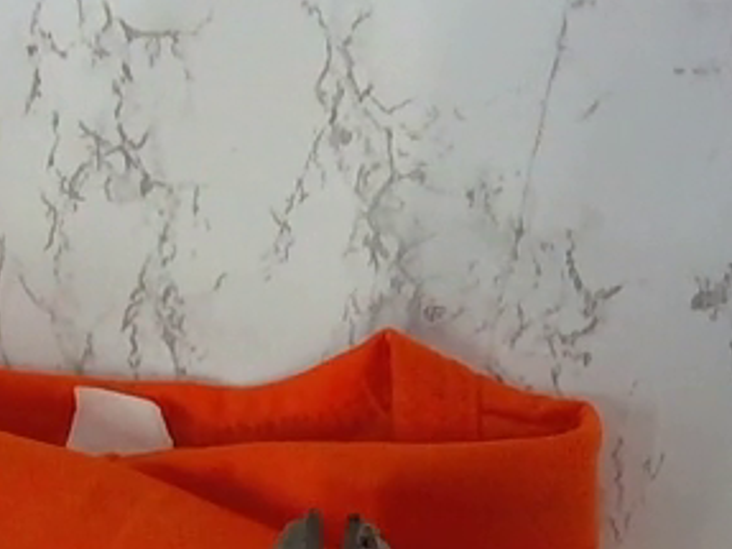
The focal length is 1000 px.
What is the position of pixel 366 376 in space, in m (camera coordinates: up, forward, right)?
(-0.019, 0.179, 0.000)

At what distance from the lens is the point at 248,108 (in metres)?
0.21

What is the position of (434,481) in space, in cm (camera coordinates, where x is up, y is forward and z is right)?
(-3.4, 16.0, 1.1)

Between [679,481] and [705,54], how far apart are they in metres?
0.07

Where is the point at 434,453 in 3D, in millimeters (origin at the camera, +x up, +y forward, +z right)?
(-29, 161, 11)

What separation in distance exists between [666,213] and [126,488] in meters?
0.10

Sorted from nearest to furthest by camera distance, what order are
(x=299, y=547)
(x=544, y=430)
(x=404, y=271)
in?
(x=299, y=547)
(x=544, y=430)
(x=404, y=271)

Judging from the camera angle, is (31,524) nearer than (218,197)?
Yes

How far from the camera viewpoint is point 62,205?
8.78 inches

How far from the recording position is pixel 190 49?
21.6 cm

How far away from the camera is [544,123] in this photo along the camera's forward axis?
0.18 meters

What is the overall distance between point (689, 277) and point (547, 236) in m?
0.03

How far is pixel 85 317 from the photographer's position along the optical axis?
0.22m

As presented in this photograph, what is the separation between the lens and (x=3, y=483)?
17.8 cm

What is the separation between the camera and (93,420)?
0.657 ft

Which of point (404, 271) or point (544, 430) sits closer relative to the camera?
point (544, 430)

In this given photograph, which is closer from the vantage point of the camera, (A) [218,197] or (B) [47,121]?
(A) [218,197]

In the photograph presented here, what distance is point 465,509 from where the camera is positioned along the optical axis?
0.16 meters

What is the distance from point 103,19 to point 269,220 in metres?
0.06

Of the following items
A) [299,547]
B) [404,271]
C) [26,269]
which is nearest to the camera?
[299,547]

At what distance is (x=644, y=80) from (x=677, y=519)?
7.5 centimetres

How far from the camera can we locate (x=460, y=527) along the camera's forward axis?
158 millimetres

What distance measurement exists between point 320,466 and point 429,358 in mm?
27
